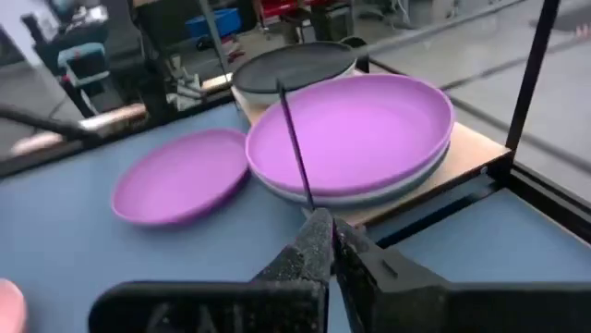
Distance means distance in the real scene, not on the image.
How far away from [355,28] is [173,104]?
3.398m

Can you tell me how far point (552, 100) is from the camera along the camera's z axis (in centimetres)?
175.2

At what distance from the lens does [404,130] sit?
0.956ft

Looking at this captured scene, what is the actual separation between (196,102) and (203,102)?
0.053 feet

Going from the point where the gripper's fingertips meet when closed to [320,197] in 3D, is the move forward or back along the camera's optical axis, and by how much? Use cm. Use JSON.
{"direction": "forward", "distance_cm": 11.7}

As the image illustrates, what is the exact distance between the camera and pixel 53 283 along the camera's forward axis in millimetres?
319

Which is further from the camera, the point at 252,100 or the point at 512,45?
the point at 512,45

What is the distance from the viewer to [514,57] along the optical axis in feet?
7.411

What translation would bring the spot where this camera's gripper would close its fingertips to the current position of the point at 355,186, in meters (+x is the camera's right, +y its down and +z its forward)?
(0.033, -0.006, 0.111)

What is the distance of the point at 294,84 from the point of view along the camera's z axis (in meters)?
0.461

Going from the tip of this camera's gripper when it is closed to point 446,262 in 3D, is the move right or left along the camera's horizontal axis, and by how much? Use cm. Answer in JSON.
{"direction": "right", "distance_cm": 11.5}

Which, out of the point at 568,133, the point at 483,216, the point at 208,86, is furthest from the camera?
the point at 568,133

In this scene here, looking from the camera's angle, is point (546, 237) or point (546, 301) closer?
point (546, 301)

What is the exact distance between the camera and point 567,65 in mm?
2025

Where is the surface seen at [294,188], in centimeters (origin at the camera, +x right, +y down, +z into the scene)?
(-0.2, 1.5, 23.1)

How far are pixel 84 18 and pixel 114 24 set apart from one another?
2142 mm

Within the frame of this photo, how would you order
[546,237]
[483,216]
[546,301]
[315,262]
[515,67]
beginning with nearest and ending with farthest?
[546,301], [315,262], [546,237], [483,216], [515,67]

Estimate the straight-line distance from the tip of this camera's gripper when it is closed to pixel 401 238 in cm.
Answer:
19.3

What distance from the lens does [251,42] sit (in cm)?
363.9

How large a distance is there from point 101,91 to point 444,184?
9.087 feet

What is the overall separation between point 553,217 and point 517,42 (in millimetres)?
2943

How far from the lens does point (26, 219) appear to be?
1.398 ft

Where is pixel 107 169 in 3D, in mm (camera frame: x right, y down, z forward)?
(-314, 1, 492)

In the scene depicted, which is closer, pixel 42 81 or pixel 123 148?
pixel 123 148

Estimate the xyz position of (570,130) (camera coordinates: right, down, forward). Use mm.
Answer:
(1400, -197, 1521)

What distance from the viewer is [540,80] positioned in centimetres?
194.0

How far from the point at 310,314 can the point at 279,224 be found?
0.290 metres
